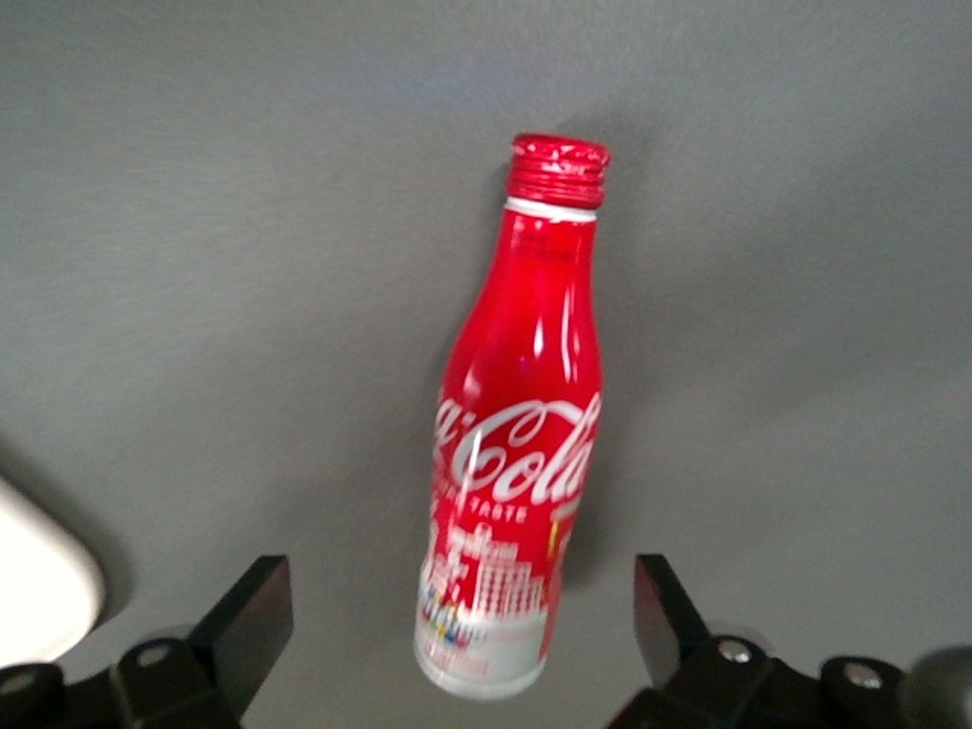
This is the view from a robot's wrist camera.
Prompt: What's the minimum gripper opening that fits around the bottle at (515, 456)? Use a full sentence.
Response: To fit around the bottle at (515, 456), the fingers should spread 4.7 cm.

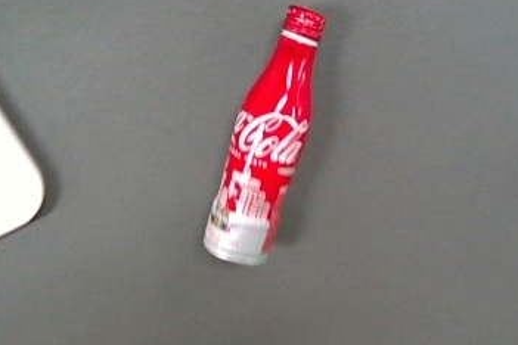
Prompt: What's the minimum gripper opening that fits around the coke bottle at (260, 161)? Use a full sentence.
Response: To fit around the coke bottle at (260, 161), the fingers should spread 5.0 cm.

